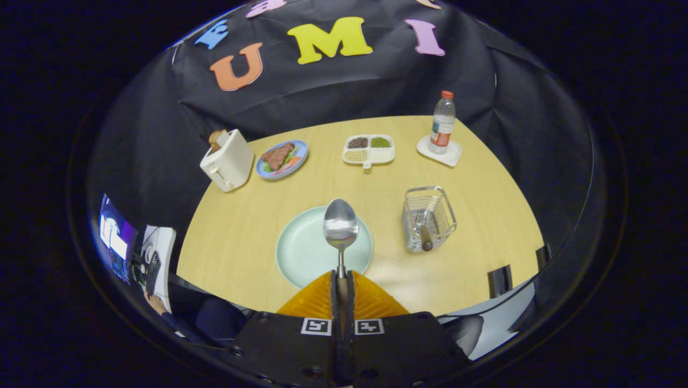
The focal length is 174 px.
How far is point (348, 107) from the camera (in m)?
0.744
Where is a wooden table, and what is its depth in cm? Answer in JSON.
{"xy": [242, 232], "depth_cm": 39.9}
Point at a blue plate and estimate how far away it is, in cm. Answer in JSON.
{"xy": [269, 174], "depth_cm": 50.2}
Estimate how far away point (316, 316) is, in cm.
7.2
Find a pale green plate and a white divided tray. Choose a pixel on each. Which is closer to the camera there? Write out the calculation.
Pale green plate: at (300, 253), depth: about 33.4 cm
White divided tray: at (369, 149), depth: about 50.9 cm
Comparison: 33.4 < 50.9
Closer to the camera: pale green plate
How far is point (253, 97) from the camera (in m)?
0.626
